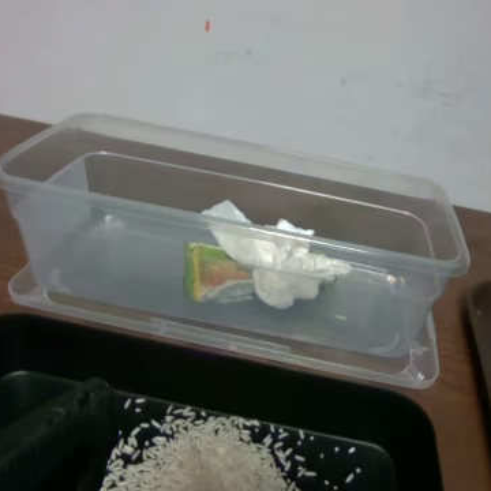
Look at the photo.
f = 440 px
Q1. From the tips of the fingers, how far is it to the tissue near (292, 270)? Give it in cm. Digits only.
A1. 20.6

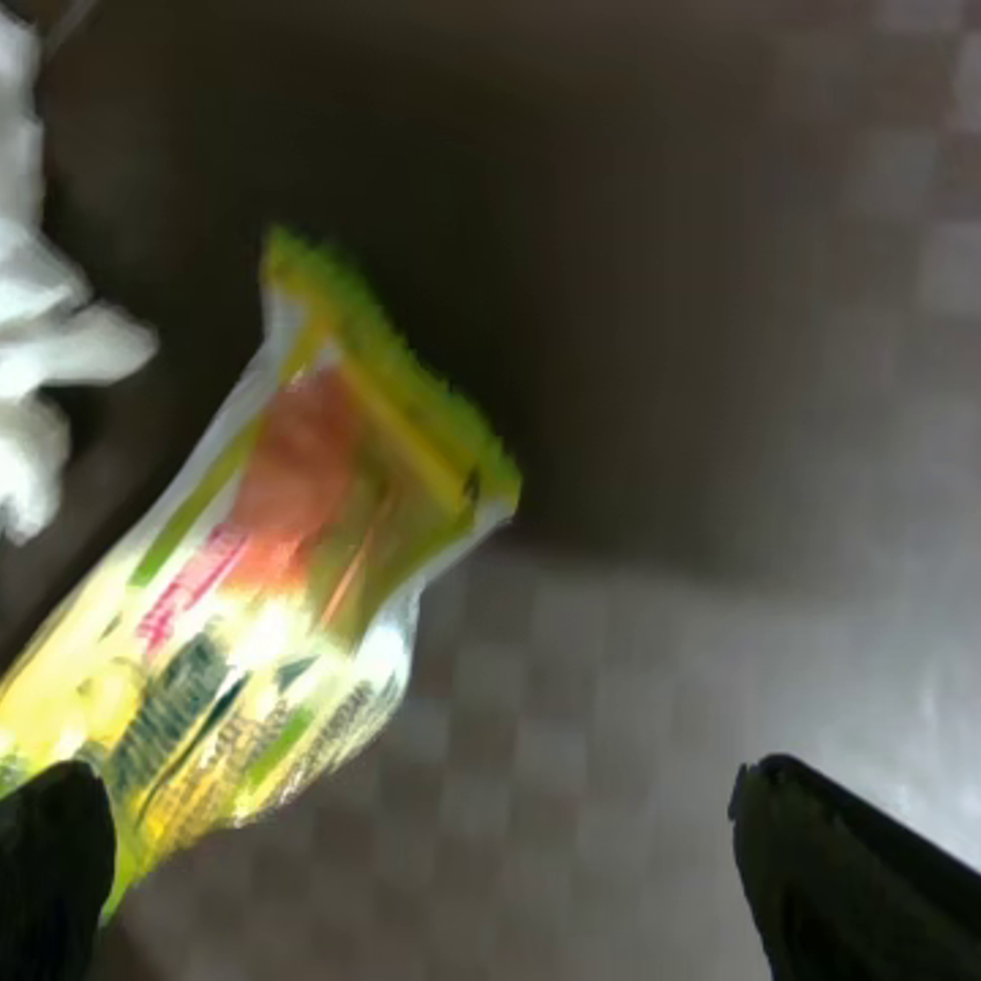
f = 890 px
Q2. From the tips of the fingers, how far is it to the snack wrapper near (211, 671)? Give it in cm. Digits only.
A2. 7.5

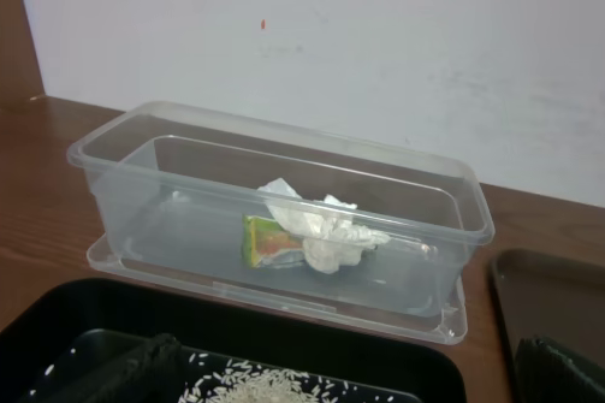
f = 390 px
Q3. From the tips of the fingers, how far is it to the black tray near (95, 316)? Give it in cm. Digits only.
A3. 25.5

